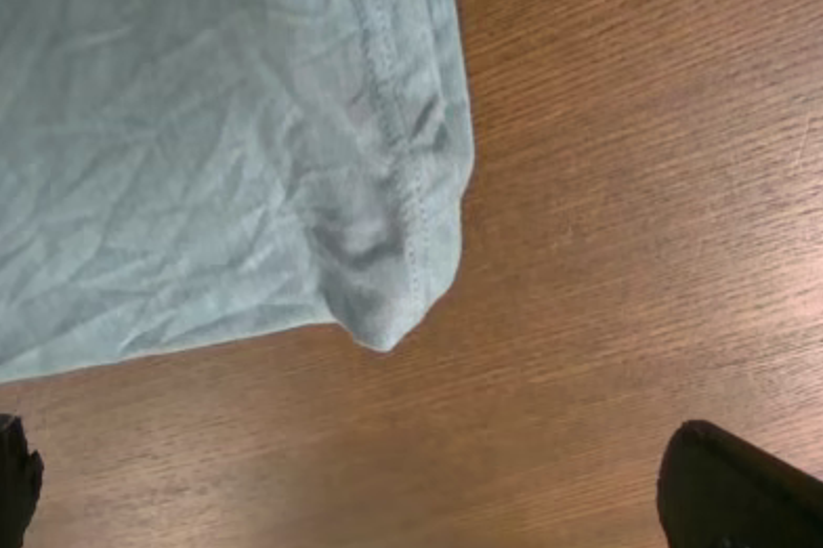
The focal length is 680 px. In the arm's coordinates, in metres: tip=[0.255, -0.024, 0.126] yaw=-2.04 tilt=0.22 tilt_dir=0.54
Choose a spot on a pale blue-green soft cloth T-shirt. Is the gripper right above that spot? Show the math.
Pale blue-green soft cloth T-shirt: at (74, 108)
Spot straight below the gripper: (426, 186)
Gap right in the picture ≈ -0.123 m
Gap up in the picture ≈ 0.021 m
Picture right, in the arm's axes = (cos(yaw), sin(yaw)) = (cos(-2.04), sin(-2.04)) = (-0.452, -0.892)
Picture up, in the arm's axes = (-sin(yaw), cos(yaw)) = (0.892, -0.452)
Move = gap right × picture right + gap up × picture up = -0.123 × (-0.452, -0.892) + 0.021 × (0.892, -0.452) = (0.074, 0.100) m
New position = tip + move = (0.255, -0.024) + (0.074, 0.100) = (0.329, 0.076) m
Distance to move = √(0.074² + 0.100²) = 0.124 m
Lined up (within 0.02 m)? 0.124 ≥ 0.02, so no
